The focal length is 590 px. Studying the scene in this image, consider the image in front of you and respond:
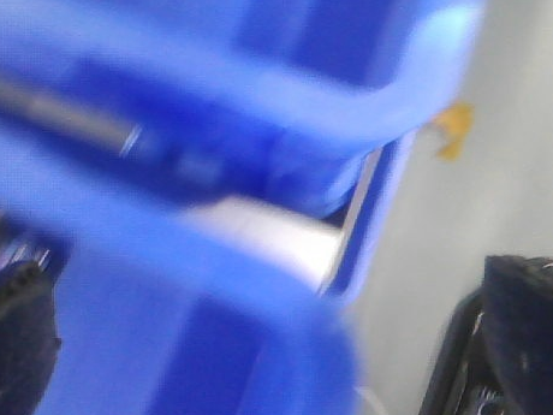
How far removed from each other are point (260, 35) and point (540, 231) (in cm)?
90.6

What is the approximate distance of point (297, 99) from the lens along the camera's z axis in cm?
16.7

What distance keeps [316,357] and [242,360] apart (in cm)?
15.7

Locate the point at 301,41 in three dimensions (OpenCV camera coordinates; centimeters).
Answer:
(1.5, -9.8, 34.3)

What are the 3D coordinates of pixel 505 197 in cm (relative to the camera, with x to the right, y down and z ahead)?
(42.5, -1.9, 111.2)

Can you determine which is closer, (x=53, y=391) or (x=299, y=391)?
(x=299, y=391)

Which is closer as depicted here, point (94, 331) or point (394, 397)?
point (94, 331)

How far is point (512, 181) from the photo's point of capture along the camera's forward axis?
112.1 cm

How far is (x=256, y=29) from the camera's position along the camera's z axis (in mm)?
344

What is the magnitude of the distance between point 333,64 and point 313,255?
4.53 inches

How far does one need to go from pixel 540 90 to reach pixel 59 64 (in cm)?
115.9

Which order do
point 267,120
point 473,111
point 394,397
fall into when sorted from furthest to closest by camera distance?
point 473,111, point 394,397, point 267,120

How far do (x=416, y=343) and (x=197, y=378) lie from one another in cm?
81.2

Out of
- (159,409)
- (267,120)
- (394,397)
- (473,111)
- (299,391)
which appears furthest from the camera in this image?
(473,111)

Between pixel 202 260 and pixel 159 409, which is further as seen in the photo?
pixel 159 409

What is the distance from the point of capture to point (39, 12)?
0.557 ft

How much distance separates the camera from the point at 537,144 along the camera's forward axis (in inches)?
44.80

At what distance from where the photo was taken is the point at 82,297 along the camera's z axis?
0.308 metres

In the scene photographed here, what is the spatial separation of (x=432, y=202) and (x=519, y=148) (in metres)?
0.202

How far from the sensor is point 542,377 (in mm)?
87

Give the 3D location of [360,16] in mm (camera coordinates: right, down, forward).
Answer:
(50, -114, 347)

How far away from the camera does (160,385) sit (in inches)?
11.87

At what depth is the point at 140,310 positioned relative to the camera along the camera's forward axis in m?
0.308
